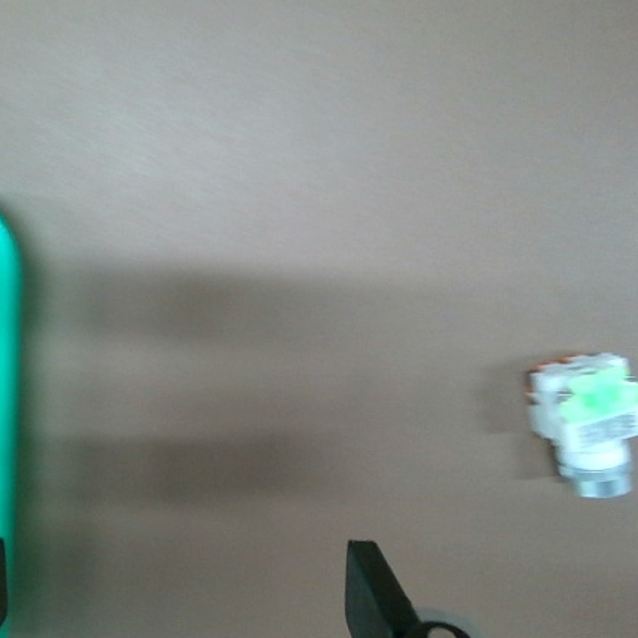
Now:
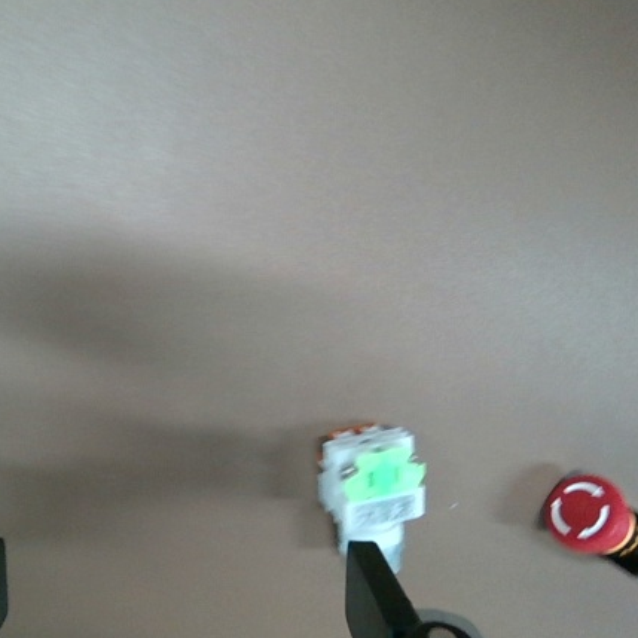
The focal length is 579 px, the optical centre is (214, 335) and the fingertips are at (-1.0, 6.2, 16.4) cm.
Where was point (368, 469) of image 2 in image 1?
[584, 391]
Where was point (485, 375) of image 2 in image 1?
out of view
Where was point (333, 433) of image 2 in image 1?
[538, 366]
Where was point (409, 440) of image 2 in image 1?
[622, 361]
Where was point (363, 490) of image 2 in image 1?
[582, 411]
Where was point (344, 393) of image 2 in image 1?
[542, 329]
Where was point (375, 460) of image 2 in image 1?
[590, 382]
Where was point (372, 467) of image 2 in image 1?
[588, 389]
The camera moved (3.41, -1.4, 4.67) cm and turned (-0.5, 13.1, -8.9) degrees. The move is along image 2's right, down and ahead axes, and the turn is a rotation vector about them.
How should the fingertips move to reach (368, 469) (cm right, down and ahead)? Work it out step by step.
In image 1: (584, 391)
Lens distortion: small
With the camera's turn undone = (584, 391) rotated by (0.5, -13.1, 8.9) degrees = (408, 421)
Parallax in y = 421 - 469 = -48 px
Pixels from centre = 421 - 335 = 86 px
Depth = (focal length * move down - pixels from centre * move ahead) / parallax = (579 * (-1.4) - 86 * 4.67) / (-48) = (-810.6 - 401.62) / (-48) = -1212.22 / (-48) = 25.3 cm
Right of the camera = (x - centre x) * depth / focal length = (368 - 214) * 25.3 / 579 = 6.7 cm
Down from the camera = (y - centre y) * depth / focal length = (469 - 335) * 25.3 / 579 = 5.9 cm
Offset = (right, down, depth) - fingertips = (6.7, 5.9, 25.3) - (-1.0, 6.2, 16.4) = (7.7, -0.3, 8.9) cm
Between the fingers? no
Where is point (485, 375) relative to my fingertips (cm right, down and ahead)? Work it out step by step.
In image 1: out of view, so can't triangulate
Estimated depth: about 28.8 cm
Right of the camera = (x - centre x) * depth / focal length = (485 - 214) * 28.8 / 579 = 13.5 cm
Down from the camera = (y - centre y) * depth / focal length = (375 - 335) * 28.8 / 579 = 2.0 cm
Offset = (right, down, depth) - fingertips = (13.5, 2.0, 28.8) - (-1.0, 6.2, 16.4) = (14.5, -4.2, 12.4) cm
Between the fingers? no
